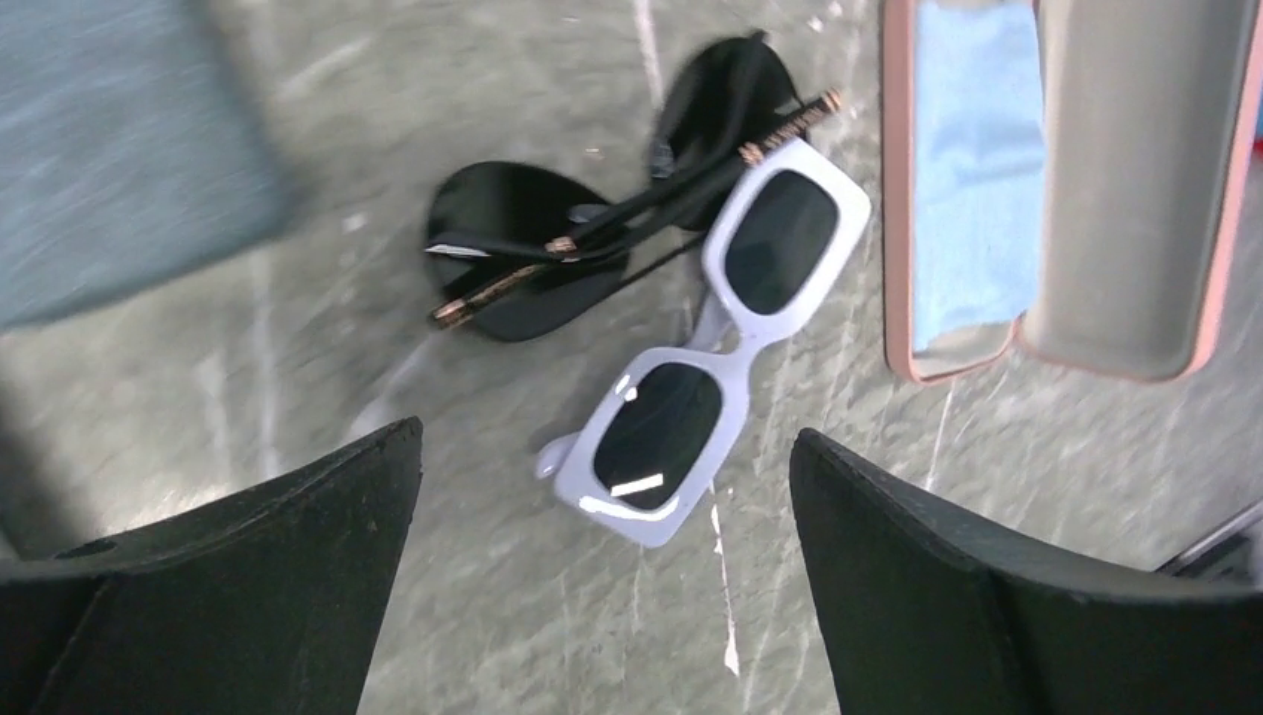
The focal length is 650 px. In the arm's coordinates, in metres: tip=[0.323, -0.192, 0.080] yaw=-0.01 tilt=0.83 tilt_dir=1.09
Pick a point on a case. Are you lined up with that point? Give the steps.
Case: pixel (1150, 60)
Where the gripper would land if lowered straight down: (517, 382)
Error right in the image ≈ 0.222 m
Error up in the image ≈ 0.114 m
Image right, in the arm's axes = (cos(yaw), sin(yaw)) = (cos(-0.01), sin(-0.01)) = (1.000, -0.010)
Image up, in the arm's axes = (-sin(yaw), cos(yaw)) = (0.010, 1.000)
Move = error right * image right + error up * image up = 0.222 * (1.000, -0.010) + 0.114 * (0.010, 1.000) = (0.223, 0.112) m
Goal = tip + move = (0.323, -0.192) + (0.223, 0.112) = (0.546, -0.080) m
Distance to move = sqrt(0.223^2 + 0.112^2) = 0.250 m
Lined up (within 0.02 m)? 0.250 >= 0.02, so no
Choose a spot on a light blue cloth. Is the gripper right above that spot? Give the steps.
Light blue cloth: pixel (980, 88)
Where the gripper would land if lowered straight down: (517, 382)
Error right in the image ≈ 0.188 m
Error up in the image ≈ 0.110 m
Image right, in the arm's axes = (cos(yaw), sin(yaw)) = (cos(-0.01), sin(-0.01)) = (1.000, -0.010)
Image up, in the arm's axes = (-sin(yaw), cos(yaw)) = (0.010, 1.000)
Move = error right * image right + error up * image up = 0.188 * (1.000, -0.010) + 0.110 * (0.010, 1.000) = (0.189, 0.108) m
Goal = tip + move = (0.323, -0.192) + (0.189, 0.108) = (0.512, -0.084) m
Distance to move = sqrt(0.189^2 + 0.108^2) = 0.218 m
Lined up (within 0.02 m)? 0.218 >= 0.02, so no
